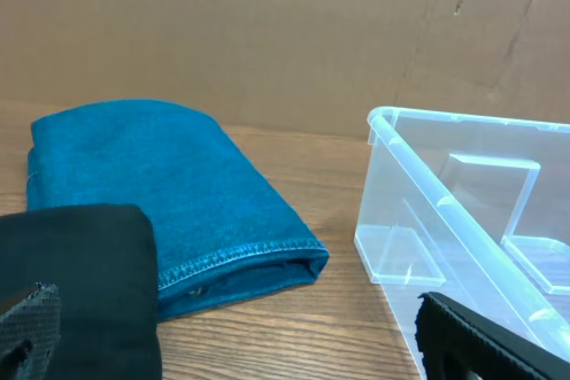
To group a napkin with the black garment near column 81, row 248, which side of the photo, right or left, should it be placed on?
left
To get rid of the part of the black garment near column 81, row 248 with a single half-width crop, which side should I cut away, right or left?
left
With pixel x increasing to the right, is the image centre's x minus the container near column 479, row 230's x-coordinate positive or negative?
negative
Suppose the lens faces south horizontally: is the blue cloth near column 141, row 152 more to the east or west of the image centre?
east
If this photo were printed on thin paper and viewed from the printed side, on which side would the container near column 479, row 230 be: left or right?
right
